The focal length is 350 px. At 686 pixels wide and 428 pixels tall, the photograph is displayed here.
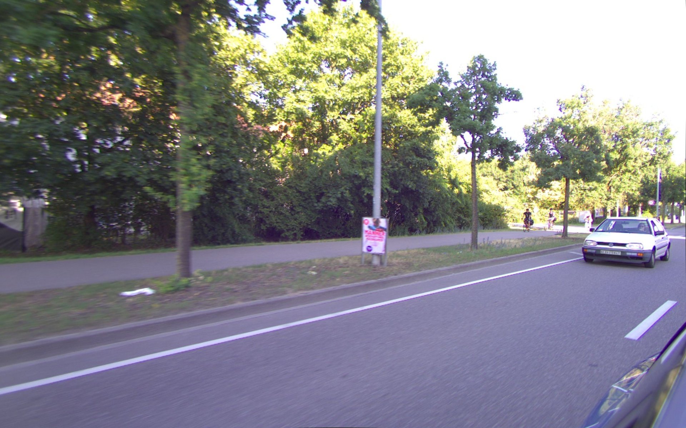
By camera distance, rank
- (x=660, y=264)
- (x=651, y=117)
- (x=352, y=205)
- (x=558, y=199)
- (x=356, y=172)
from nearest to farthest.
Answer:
(x=660, y=264), (x=356, y=172), (x=352, y=205), (x=651, y=117), (x=558, y=199)

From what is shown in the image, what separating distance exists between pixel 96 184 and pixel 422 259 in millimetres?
8901

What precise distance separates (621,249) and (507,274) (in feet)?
14.3

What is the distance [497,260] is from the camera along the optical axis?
10364 millimetres

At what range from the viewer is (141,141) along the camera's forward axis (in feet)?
32.8

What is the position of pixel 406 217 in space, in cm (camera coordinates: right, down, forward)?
(436, 46, 2285)

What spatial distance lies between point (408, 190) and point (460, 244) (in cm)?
662

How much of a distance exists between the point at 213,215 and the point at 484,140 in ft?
36.5

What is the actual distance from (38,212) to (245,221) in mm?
9155

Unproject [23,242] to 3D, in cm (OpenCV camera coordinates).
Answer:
(-1242, 123, 1397)

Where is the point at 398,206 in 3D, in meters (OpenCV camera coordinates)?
(4.41, -0.23, 26.14)

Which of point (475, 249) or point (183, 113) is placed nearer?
point (183, 113)

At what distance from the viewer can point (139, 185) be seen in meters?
10.2

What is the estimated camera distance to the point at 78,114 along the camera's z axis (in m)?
9.02

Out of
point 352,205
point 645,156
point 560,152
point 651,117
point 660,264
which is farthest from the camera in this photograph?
point 651,117

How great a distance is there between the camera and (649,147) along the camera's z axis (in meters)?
23.1

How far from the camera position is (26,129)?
27.7ft

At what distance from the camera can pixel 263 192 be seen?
1908 centimetres

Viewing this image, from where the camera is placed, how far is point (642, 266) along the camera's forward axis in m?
9.71

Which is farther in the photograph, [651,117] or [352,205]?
[651,117]

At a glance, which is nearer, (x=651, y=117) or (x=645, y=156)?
(x=645, y=156)

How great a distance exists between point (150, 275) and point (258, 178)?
9.89 metres

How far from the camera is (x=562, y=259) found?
11.1 meters
